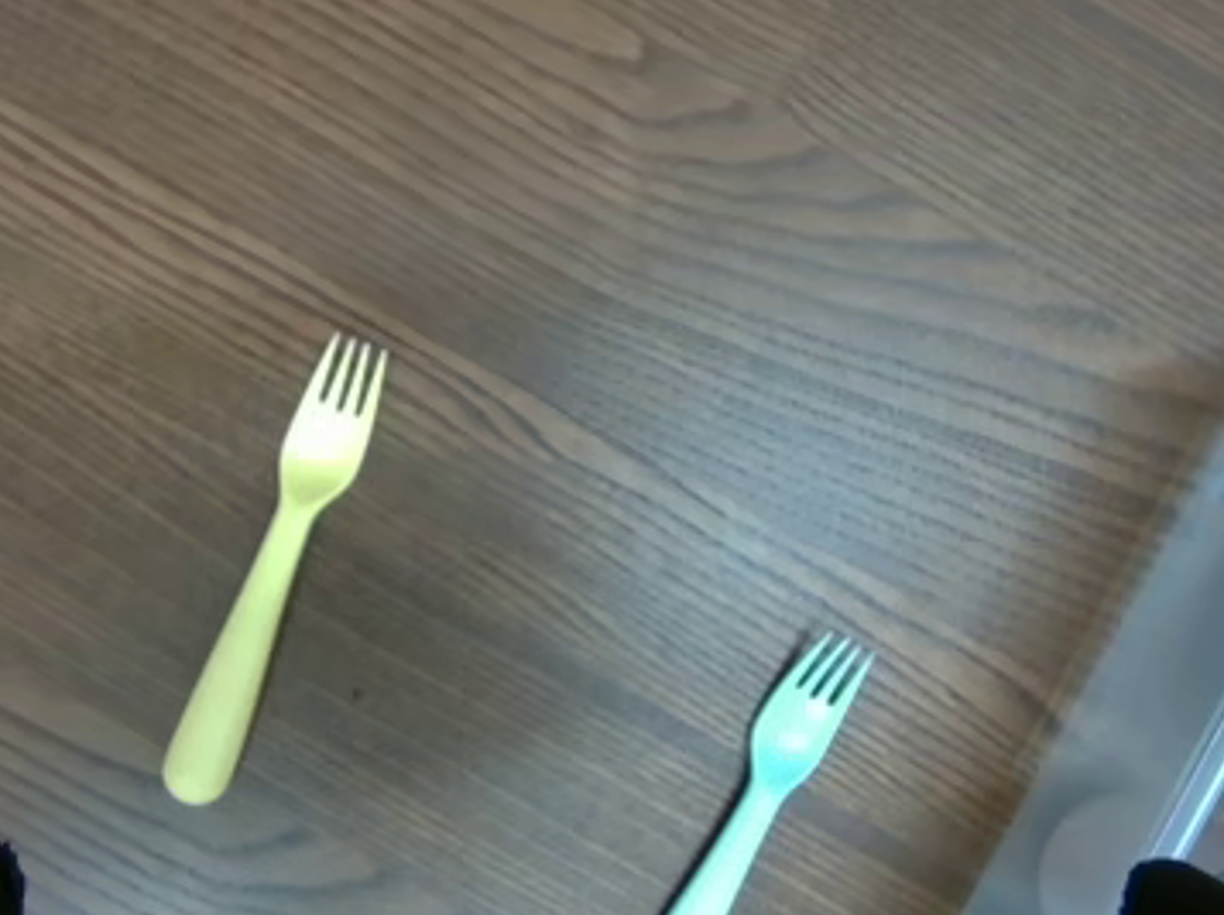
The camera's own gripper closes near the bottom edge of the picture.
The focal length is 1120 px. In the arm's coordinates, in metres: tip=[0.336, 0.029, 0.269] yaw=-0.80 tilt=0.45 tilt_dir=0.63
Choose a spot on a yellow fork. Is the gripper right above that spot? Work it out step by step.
Yellow fork: pixel (324, 443)
Spot straight below the gripper: (516, 598)
Offset right in the picture ≈ -0.062 m
Offset up in the picture ≈ 0.051 m
Picture right, in the arm's axes = (cos(yaw), sin(yaw)) = (cos(-0.80), sin(-0.80)) = (0.697, -0.717)
Picture up, in the arm's axes = (-sin(yaw), cos(yaw)) = (0.717, 0.697)
Move = offset right · picture right + offset up · picture up = -0.062 · (0.697, -0.717) + 0.051 · (0.717, 0.697) = (-0.007, 0.080) m
New position = tip + move = (0.336, 0.029) + (-0.007, 0.080) = (0.329, 0.109) m
Distance to move = √((-0.007)² + 0.080²) = 0.080 m
Lined up (within 0.02 m)? 0.080 ≥ 0.02, so no
